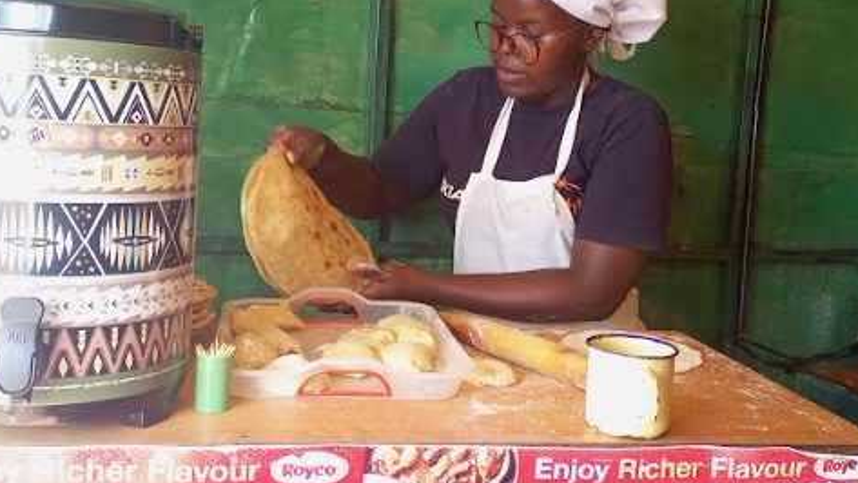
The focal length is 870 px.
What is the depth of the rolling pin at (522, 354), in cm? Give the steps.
Edges: (439, 316), (586, 371)
Real span: about 22.4 cm
Span in the image = sqrt((586 - 439)^2 + (371 - 316)^2) = 157 px
Depth = focal length * real span / span in the image = 870 * 22.4 / 157 = 124.1 cm
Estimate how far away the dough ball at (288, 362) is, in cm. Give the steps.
Edges: (267, 364), (309, 363)
Real span: about 5.1 cm
Span in the image = sqrt((309 - 267)^2 + (364 - 363)^2) = 42 px
Depth = focal length * real span / span in the image = 870 * 5.1 / 42 = 105.6 cm
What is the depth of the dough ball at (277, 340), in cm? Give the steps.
Edges: (266, 325), (302, 355)
Real span: about 6.3 cm
Span in the image = sqrt((302 - 266)^2 + (355 - 325)^2) = 47 px
Depth = focal length * real span / span in the image = 870 * 6.3 / 47 = 116.6 cm
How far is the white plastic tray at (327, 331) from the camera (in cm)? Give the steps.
Edges: (220, 337), (456, 339)
Real span: about 28.9 cm
Span in the image = sqrt((456 - 220)^2 + (339 - 337)^2) = 236 px
Depth = focal length * real span / span in the image = 870 * 28.9 / 236 = 106.5 cm
